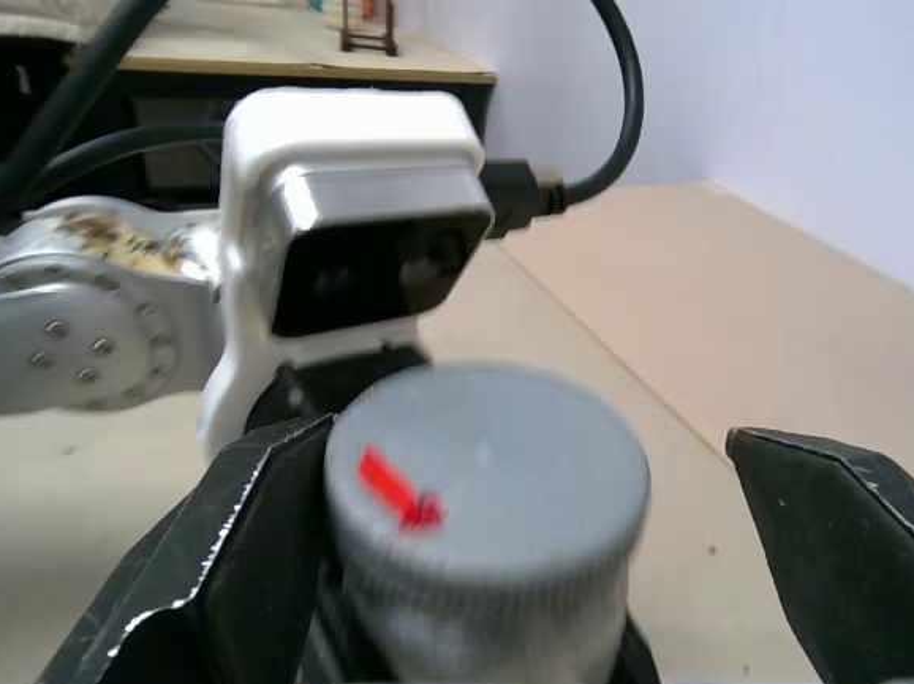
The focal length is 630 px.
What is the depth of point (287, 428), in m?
0.084
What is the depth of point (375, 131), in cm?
11.0
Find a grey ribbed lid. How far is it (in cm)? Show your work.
Position in the image: (536, 474)
Endpoints: (326, 480), (649, 480)
Size in pixels = 649 − 326 = 323 px
Real size ≈ 4.4 cm
Depth = focal length × real size / size in pixels = 630 × 4.4 / 323 = 8.6 cm
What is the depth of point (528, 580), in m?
0.072
